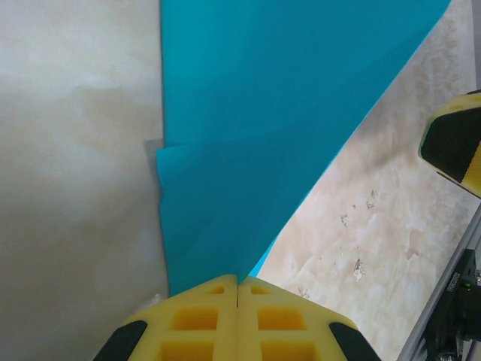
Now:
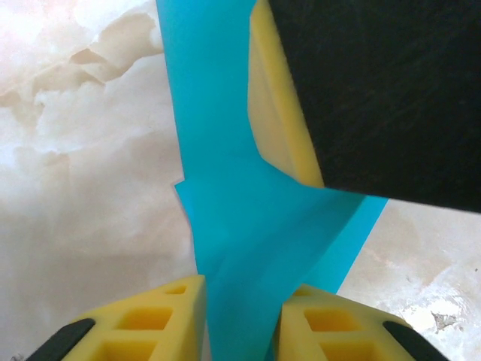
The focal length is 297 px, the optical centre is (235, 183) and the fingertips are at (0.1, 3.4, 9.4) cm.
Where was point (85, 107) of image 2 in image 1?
[10, 10]
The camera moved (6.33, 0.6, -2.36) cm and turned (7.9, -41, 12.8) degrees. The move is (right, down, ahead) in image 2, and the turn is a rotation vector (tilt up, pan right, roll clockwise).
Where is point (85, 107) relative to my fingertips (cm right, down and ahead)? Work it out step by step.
Match in image 1: (10, 10)
Lens distortion: small
Without the rotation = (10, 10) rotated by (-7.9, 41, -12.8) degrees = (239, 111)
Disparity in x = 239 - 85 = 154 px
Pixels from centre = 239 - 235 = 4 px
Depth = (focal length · move right - pixels from centre · move ahead) / disparity = (297 · 6.33 - 4 · (-2.36)) / 154 = (1880.01 - (-9.44)) / 154 = 1889.45 / 154 = 12.3 cm
Right of the camera = (x - centre x) · depth / focal length = (85 - 235) · 12.3 / 297 = -6.2 cm
Down from the camera = (y - centre y) · depth / focal length = (107 - 183) · 12.3 / 297 = -3.1 cm
From the fingertips = (right, down, depth) - fingertips = (-6.2, -3.1, 12.3) - (0.1, 3.4, 9.4) = (-6.3, -6.5, 2.9) cm
Between the fingers? no
